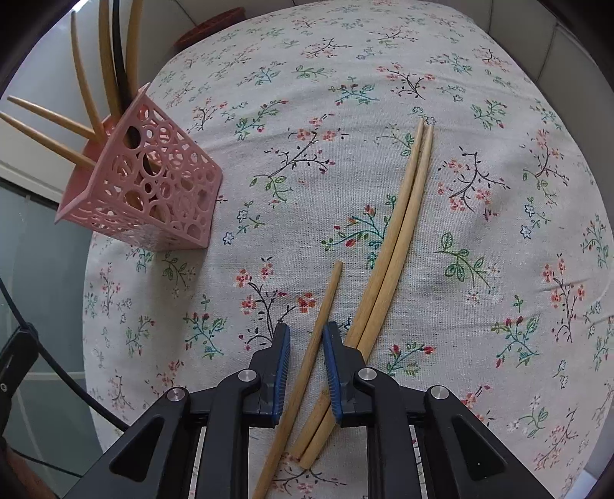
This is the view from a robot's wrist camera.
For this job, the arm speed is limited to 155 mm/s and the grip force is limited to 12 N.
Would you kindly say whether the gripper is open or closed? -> The gripper is open, with a gap between its two fingers.
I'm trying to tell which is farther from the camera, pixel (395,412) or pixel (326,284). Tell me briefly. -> The more distant is pixel (326,284).
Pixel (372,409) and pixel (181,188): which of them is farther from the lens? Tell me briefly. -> That's pixel (181,188).
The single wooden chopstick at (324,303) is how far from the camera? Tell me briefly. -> About 12.8 centimeters from the camera.
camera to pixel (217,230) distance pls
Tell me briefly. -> The camera is 16.0 centimeters from pixel (217,230).
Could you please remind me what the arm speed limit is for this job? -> The arm speed limit is 155 mm/s.
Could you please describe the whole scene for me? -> A surface covered with a white floral cloth has three thin wooden sticks lying on it, two of them side by side. A pink perforated container at the upper left holds more sticks, including a dark one. The two dark fingers of a gripper reach in from the bottom of the view.
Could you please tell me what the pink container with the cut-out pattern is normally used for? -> It is normally used for holding small upright items, such as utensils or pens.
